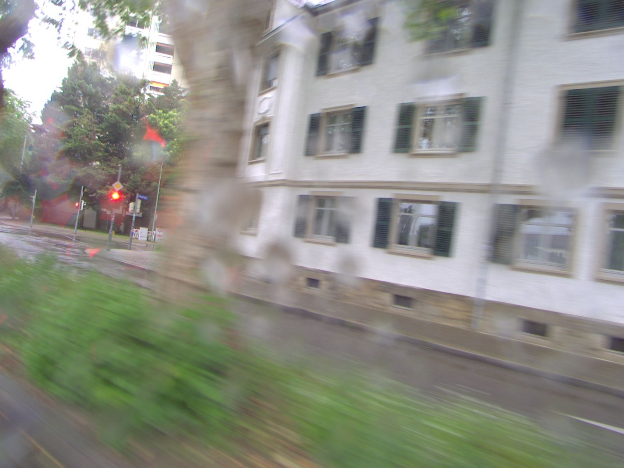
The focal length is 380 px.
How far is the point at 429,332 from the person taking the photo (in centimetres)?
926

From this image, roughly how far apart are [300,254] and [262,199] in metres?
3.15

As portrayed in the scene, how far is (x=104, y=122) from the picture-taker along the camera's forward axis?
150ft

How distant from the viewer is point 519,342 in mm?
9429

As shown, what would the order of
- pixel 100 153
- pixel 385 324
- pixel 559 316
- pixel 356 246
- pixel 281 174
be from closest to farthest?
1. pixel 559 316
2. pixel 385 324
3. pixel 356 246
4. pixel 281 174
5. pixel 100 153

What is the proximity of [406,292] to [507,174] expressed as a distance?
4196 millimetres

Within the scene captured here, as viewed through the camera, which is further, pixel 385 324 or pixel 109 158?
pixel 109 158

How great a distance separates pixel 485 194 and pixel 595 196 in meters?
2.47

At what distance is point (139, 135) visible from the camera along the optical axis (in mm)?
43887

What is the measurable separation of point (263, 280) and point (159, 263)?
5424 mm

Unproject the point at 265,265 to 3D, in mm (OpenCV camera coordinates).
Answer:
(-1773, 1160, 14847)

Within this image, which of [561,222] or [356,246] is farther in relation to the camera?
[356,246]

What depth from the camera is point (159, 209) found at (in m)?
47.8

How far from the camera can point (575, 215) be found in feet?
31.2

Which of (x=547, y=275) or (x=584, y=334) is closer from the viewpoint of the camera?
(x=584, y=334)

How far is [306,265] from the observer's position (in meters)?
13.8

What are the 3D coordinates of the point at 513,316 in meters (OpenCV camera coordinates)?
(5.22, 2.04, 9.81)

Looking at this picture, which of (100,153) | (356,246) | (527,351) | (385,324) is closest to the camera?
(527,351)

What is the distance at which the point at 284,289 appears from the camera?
45.5 ft

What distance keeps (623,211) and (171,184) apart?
42167 millimetres

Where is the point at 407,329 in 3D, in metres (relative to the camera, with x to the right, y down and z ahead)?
(2.83, 2.72, 11.27)

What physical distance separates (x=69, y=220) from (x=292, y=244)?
173ft

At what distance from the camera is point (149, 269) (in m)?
14.6
